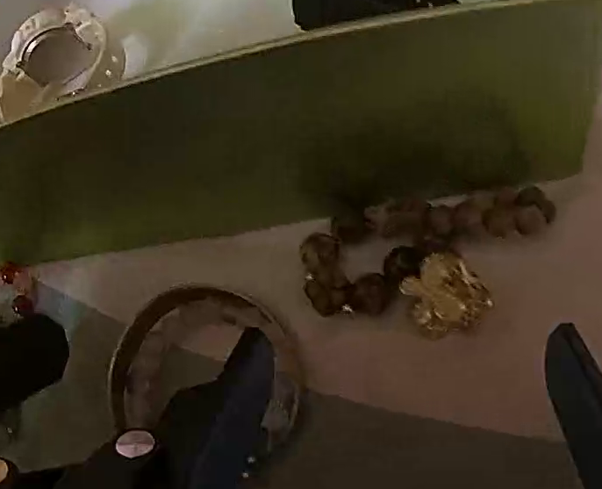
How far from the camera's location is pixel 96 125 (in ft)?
0.415

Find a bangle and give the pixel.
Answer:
(201, 339)

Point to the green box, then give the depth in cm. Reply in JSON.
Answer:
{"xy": [244, 146], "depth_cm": 13.6}

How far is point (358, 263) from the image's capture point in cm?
15.9

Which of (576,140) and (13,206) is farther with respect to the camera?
(13,206)

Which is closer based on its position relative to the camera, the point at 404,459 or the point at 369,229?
the point at 404,459

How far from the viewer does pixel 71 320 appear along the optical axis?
18.4 cm

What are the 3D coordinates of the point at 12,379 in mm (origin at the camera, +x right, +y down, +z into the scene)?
(-71, 33, 115)

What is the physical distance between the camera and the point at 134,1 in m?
0.265

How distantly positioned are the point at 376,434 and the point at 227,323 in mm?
56

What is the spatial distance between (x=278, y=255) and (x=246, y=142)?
46 millimetres

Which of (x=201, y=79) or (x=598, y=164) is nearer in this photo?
(x=201, y=79)

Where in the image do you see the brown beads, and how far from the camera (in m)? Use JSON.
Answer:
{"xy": [420, 232], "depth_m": 0.154}

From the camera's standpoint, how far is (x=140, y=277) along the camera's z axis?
0.182 meters

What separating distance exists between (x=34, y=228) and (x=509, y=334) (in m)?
0.157

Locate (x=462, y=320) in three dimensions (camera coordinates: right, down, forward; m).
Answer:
(0.042, 0.021, 0.137)

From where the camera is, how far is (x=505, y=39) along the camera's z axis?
4.04 inches

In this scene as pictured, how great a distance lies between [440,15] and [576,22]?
31mm

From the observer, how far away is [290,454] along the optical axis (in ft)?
0.464

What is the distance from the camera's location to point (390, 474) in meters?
0.131
